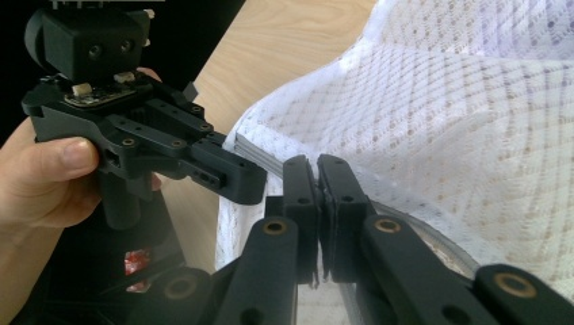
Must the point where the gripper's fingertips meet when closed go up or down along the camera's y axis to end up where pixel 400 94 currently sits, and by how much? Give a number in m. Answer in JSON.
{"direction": "up", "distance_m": 0.043}

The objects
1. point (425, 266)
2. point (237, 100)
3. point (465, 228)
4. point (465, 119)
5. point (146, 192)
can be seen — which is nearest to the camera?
point (425, 266)

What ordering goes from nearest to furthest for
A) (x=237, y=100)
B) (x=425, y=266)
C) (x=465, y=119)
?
(x=425, y=266)
(x=465, y=119)
(x=237, y=100)

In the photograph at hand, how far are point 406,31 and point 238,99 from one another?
18.5 centimetres

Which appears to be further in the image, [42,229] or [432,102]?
[42,229]

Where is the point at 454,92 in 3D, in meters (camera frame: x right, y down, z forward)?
(0.079, -0.033, 0.138)

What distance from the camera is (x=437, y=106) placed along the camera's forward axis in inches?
5.54

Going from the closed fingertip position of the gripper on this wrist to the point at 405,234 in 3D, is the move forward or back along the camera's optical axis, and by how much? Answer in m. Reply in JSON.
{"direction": "back", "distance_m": 0.048}

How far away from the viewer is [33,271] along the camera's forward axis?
220 millimetres

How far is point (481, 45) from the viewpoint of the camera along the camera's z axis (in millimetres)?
137

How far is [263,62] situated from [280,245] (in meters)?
0.26

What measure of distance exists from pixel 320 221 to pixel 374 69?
121mm

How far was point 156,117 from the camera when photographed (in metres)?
0.16

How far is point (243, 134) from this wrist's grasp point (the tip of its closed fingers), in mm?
38

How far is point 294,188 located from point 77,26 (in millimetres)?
132

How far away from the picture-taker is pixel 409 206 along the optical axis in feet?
0.32

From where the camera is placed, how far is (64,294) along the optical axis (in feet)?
3.74

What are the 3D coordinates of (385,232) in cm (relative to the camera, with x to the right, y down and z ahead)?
(2.2, 1.6, 6.5)

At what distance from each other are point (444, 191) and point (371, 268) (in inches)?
3.15

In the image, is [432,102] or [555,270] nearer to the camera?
[555,270]

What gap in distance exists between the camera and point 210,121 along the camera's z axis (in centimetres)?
33.0

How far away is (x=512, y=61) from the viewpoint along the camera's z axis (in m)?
0.13

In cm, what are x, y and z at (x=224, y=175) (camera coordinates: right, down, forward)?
(-2.8, 0.6, 13.2)

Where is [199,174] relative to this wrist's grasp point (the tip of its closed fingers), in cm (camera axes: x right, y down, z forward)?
(-4.8, -0.1, 2.1)

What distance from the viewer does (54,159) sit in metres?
0.13

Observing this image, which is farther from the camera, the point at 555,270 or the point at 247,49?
the point at 247,49
